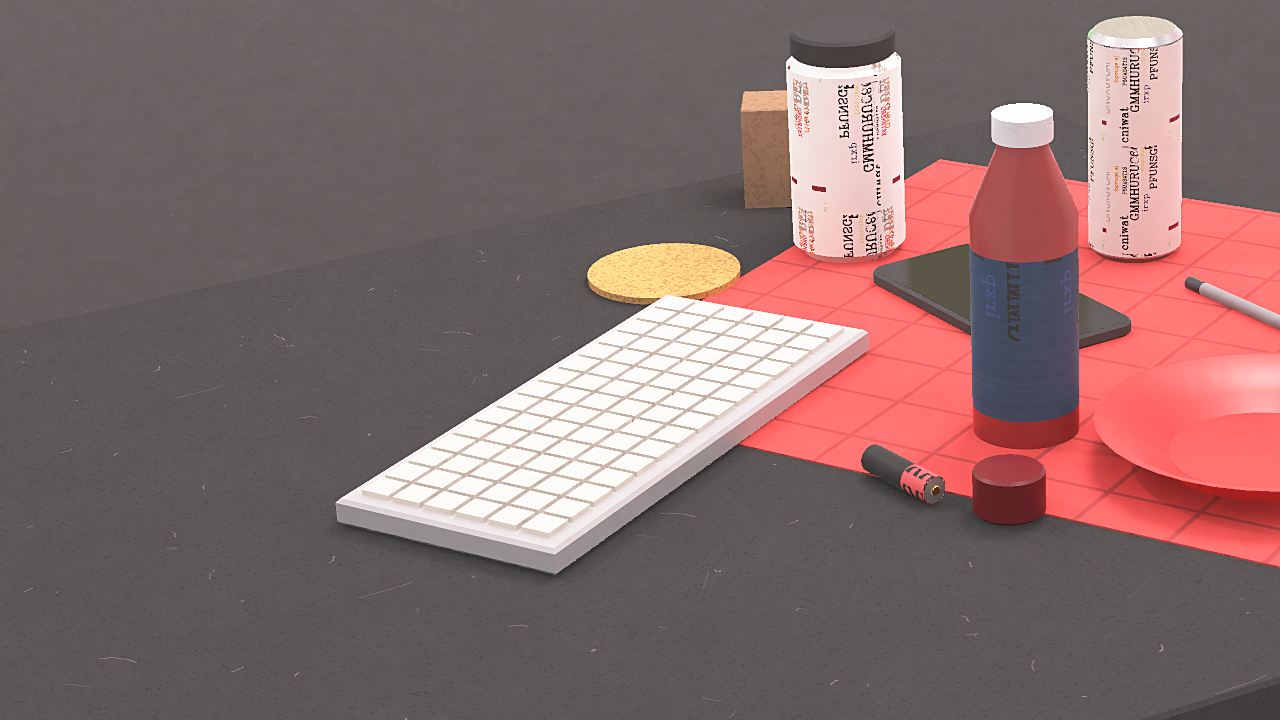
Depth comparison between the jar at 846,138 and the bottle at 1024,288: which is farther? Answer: jar
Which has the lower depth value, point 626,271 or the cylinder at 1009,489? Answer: cylinder at 1009,489
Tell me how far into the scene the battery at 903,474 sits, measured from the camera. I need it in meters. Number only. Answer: 1.5
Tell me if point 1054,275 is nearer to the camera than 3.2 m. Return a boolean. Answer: true
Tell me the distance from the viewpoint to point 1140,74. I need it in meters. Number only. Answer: 1.7
